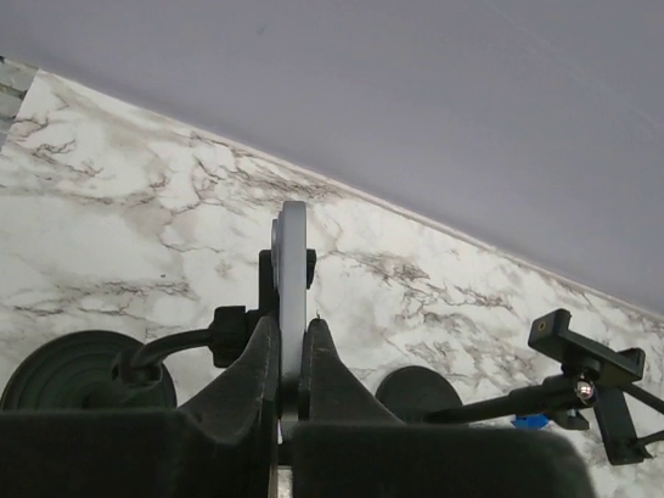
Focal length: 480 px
depth gap the point at 625,264 vs the point at 591,104 (cm) = 25.8
depth gap the point at 125,342 vs the point at 191,445 (cm) = 29.9
depth gap the point at 442,73 vs the point at 60,273 (cm) = 7.7
the point at 118,44 / the point at 442,73 distance (cm) = 27.9
